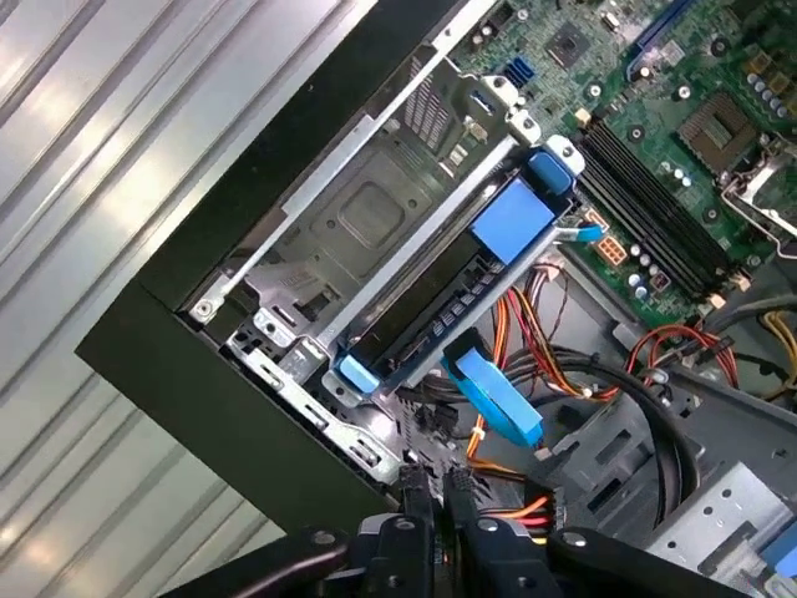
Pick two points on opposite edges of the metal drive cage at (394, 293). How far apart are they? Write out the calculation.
Physical size ≈ 14.3 cm
Edge pixels: (292, 409), (540, 131)
Size in the image = √((540 − 292)² + (409 − 131)²) = 373 px
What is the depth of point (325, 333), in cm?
20.1
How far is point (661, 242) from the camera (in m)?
0.340
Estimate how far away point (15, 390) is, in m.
0.364
